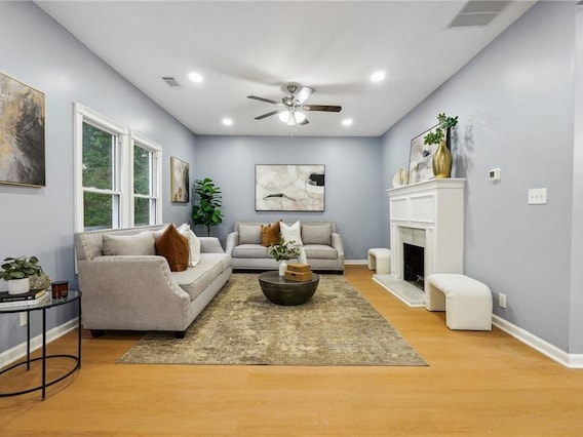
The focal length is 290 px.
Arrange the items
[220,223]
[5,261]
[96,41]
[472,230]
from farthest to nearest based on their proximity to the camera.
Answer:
[220,223] → [472,230] → [96,41] → [5,261]

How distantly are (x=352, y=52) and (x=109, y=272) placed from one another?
10.2 feet

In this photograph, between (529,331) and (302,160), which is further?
(302,160)

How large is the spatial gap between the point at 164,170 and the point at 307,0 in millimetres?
3373

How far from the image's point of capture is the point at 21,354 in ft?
6.90

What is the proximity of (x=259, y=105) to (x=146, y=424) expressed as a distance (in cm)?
401

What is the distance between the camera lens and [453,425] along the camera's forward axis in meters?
1.55

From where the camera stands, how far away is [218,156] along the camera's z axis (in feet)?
20.1

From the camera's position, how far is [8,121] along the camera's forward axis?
198cm

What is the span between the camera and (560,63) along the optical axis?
222 centimetres

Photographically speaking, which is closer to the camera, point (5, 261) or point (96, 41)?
point (5, 261)

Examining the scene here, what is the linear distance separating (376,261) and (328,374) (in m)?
3.47

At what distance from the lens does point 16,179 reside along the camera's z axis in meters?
2.04

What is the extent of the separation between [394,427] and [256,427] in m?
0.72

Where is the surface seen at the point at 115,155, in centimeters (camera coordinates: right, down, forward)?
(-217, -78, 349)

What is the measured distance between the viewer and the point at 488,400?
5.79 feet

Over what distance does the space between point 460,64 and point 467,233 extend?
1.86 meters

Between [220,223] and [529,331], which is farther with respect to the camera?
[220,223]

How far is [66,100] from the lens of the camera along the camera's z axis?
255 centimetres

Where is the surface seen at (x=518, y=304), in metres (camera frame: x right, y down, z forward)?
(1.96, 0.74, 2.61)

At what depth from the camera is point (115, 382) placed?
184cm

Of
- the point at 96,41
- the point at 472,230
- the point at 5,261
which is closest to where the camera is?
the point at 5,261

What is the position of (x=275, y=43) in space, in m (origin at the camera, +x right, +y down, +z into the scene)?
(-0.16, -1.67, 2.76)
